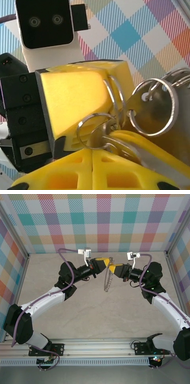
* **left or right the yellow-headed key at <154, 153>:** right
